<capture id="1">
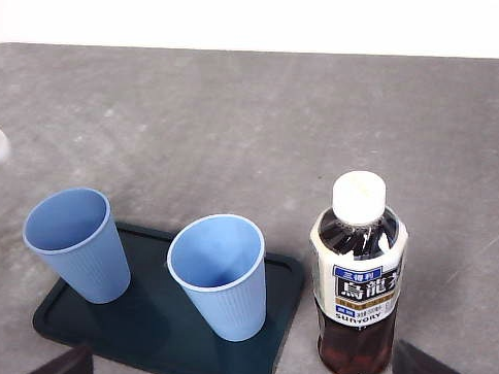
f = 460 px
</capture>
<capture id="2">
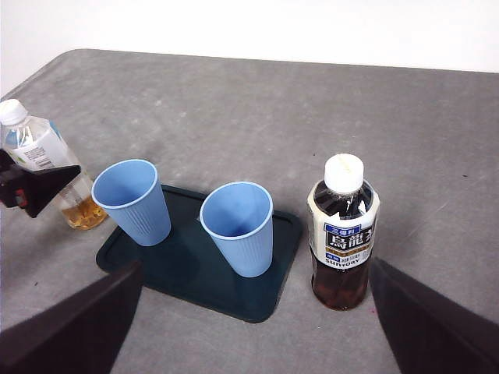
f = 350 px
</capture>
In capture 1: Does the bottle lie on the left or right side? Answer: right
